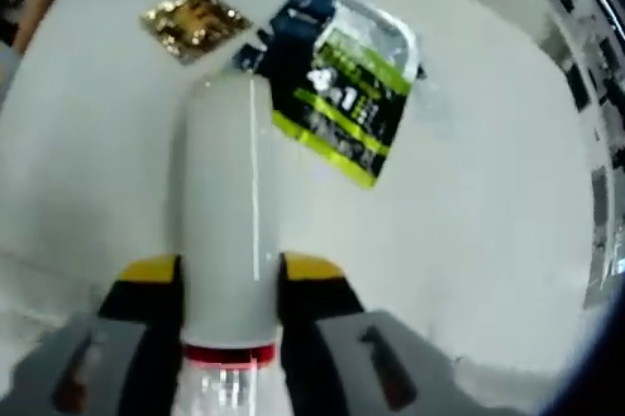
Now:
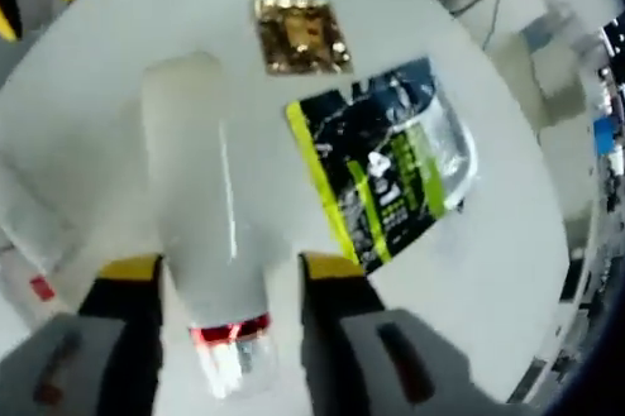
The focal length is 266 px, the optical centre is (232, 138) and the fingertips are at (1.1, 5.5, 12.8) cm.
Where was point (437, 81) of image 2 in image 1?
out of view
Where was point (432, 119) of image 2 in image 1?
[345, 21]
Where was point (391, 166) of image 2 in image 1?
[333, 74]
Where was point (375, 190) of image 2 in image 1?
[332, 101]
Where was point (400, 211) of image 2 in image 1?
[368, 106]
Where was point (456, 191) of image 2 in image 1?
[408, 64]
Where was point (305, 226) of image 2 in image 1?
[286, 169]
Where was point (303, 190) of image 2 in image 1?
[273, 138]
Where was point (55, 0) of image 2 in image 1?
out of view
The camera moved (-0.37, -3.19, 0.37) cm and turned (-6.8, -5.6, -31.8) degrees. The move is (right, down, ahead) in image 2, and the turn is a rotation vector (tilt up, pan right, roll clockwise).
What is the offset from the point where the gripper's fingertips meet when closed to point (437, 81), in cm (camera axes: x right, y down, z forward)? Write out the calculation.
Same point in image 1: out of view, so can't triangulate
Estimated depth ≈ 17.0 cm
Right of the camera ≈ 17.2 cm
Down from the camera ≈ -4.8 cm
From the fingertips = (right, down, depth) − fingertips = (17.2, -4.8, 17.0) − (1.1, 5.5, 12.8) = (16.1, -10.3, 4.2) cm
If I closed now, would that point be between the fingertips? no
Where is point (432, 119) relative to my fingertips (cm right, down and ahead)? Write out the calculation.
Same point in image 1: (345, 21)
Lens distortion: noticeable, but triangulation still works here
Without the rotation = (345, 21) rotated by (6.8, 5.6, 31.8) degrees = (442, 70)
Parallax in y = 70 − 119 = -49 px
Pixels from centre = 70 − 138 = -68 px
Depth = (focal length × move down − pixels from centre × move ahead) / parallax = (266 × (-3.19) − (-68) × 0.37) / (-49) = (-848.54 − (-25.16)) / (-49) = -823.38 / (-49) = 16.8 cm
Right of the camera ≈ 16.0 cm
Down from the camera ≈ -1.5 cm
From the fingertips = (right, down, depth) − fingertips = (16.0, -1.5, 16.8) − (1.1, 5.5, 12.8) = (14.9, -7.0, 4.0) cm
If I closed now, would that point be between the fingertips? no
